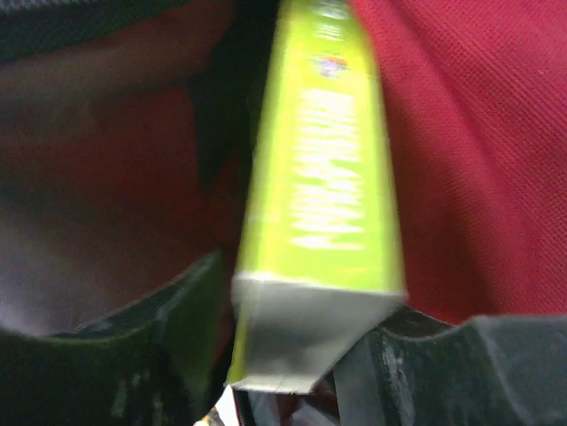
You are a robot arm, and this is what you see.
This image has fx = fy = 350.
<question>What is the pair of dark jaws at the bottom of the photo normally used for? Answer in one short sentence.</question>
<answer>They are used for gripping and holding objects.</answer>
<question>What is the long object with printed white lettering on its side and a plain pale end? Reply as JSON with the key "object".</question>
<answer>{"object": "box"}</answer>
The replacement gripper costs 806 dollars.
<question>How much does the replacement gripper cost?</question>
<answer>806 dollars</answer>
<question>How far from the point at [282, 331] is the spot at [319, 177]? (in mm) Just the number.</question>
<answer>41</answer>
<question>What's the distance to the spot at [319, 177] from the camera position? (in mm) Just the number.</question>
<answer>86</answer>
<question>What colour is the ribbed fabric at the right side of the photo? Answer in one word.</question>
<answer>Red</answer>
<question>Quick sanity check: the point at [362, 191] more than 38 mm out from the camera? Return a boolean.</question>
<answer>True</answer>
